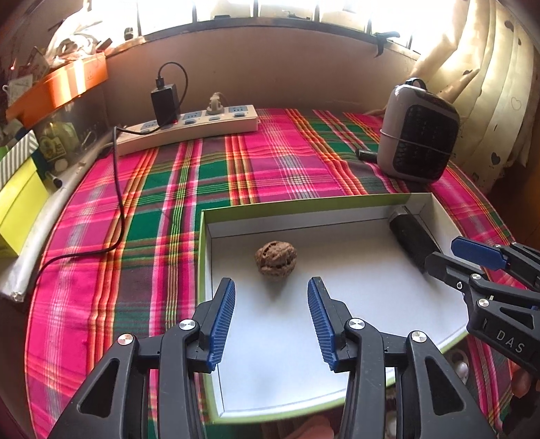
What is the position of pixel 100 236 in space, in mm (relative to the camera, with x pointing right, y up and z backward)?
(-185, -17, -181)

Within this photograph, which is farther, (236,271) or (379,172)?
(379,172)

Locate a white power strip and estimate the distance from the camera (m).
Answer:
(190, 129), 0.307 m

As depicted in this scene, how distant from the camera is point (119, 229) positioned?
0.189m

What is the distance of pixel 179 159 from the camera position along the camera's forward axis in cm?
28.0

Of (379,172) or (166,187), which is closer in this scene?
(166,187)

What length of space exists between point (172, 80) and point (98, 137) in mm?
223

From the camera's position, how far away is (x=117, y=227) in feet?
0.626

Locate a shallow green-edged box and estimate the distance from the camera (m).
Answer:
(305, 202), 0.174 m

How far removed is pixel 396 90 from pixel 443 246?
0.621 feet

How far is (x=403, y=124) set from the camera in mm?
204

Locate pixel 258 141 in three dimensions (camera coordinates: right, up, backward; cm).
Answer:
(-1.7, 11.9, -31.1)

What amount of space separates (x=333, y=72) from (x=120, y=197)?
515mm

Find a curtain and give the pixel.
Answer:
(497, 82)

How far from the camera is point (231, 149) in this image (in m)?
0.294

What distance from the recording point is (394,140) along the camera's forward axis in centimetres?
22.2

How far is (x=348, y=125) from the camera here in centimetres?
38.5

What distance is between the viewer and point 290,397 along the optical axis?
102mm

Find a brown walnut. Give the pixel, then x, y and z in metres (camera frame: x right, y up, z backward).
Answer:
(276, 259), at (0.005, -0.027, -0.145)

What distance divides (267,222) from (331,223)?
61mm
